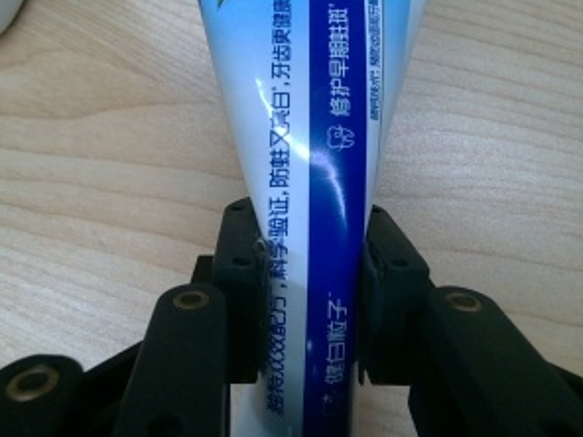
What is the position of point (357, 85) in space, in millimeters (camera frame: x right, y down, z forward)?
(12, -24, 77)

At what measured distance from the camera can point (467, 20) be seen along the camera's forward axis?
138 millimetres

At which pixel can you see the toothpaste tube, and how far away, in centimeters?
(314,180), 8.0 centimeters

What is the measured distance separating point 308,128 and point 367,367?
4.6 cm

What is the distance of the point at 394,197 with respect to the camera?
13.4 centimetres

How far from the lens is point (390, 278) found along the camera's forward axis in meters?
0.075

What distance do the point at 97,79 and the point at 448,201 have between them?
0.391ft

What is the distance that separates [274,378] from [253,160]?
43 millimetres

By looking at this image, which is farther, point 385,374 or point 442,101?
point 442,101

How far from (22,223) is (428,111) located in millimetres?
135

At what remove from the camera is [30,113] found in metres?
0.137

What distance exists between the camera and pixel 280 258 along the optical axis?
82 millimetres

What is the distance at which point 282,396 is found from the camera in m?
0.084

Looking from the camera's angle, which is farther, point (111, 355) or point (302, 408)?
point (111, 355)

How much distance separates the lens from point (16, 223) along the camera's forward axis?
134mm

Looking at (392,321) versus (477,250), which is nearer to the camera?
(392,321)

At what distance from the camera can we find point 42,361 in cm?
6.0

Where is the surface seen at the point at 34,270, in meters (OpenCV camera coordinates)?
(-0.082, 0.017, 0.132)
